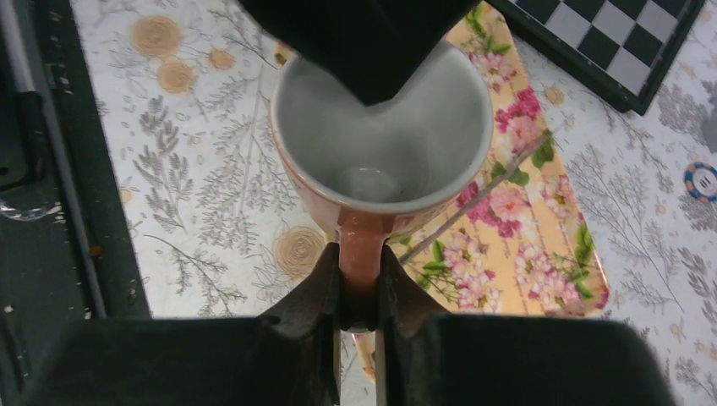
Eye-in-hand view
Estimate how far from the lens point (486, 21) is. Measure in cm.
I'd say 34.4 centimetres.
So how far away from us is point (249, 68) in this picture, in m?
Maybe 0.306 metres.
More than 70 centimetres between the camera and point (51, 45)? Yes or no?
no
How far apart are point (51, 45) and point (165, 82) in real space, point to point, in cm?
~9.4 centimetres
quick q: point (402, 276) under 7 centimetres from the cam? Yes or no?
no
